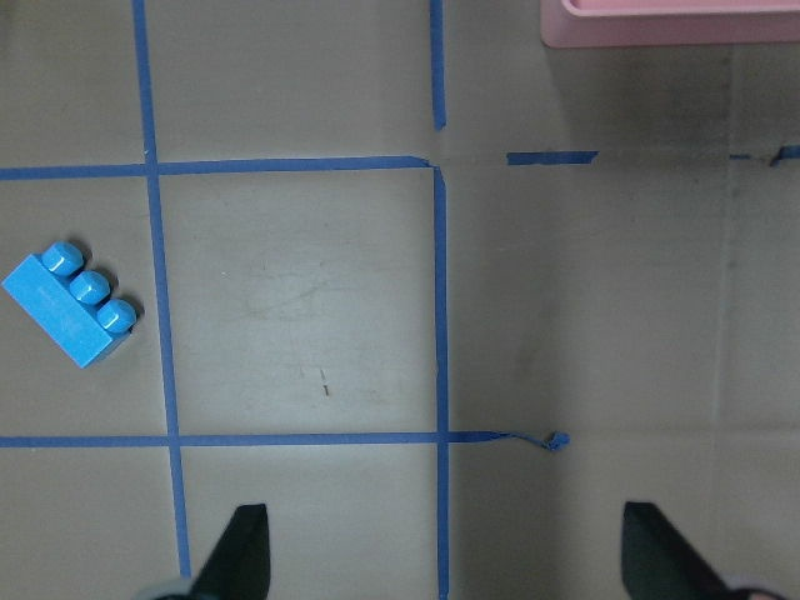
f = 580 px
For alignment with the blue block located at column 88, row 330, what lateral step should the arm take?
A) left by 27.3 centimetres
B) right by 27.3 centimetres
A)
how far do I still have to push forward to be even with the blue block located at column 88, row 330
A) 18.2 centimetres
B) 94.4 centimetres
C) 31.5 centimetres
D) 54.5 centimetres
C)
